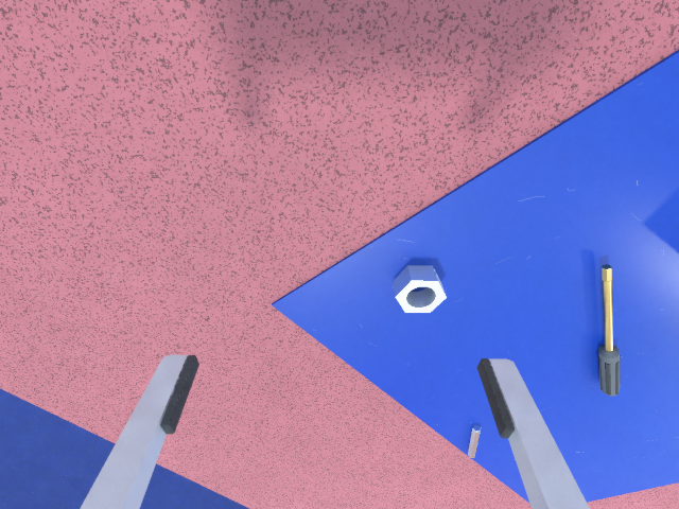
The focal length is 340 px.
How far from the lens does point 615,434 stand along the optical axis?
1.081 ft

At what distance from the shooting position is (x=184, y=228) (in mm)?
188

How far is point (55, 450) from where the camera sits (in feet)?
6.22

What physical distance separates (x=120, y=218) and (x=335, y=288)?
125 mm

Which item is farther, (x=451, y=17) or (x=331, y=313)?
(x=331, y=313)

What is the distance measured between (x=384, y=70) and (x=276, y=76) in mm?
45

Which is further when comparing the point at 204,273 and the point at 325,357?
the point at 325,357

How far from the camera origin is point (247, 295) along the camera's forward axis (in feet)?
0.72

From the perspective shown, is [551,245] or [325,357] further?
[325,357]

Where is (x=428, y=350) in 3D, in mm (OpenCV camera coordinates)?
(64, 70, 250)

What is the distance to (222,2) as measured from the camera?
0.13 m

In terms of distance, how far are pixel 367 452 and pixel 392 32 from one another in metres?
0.36

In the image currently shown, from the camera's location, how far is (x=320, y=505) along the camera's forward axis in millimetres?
448

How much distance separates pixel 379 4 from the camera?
0.13 m

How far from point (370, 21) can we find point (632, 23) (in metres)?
0.10

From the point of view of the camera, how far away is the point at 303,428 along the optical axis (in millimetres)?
324

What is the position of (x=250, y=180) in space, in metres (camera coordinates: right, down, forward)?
(-0.044, -0.036, 0.171)
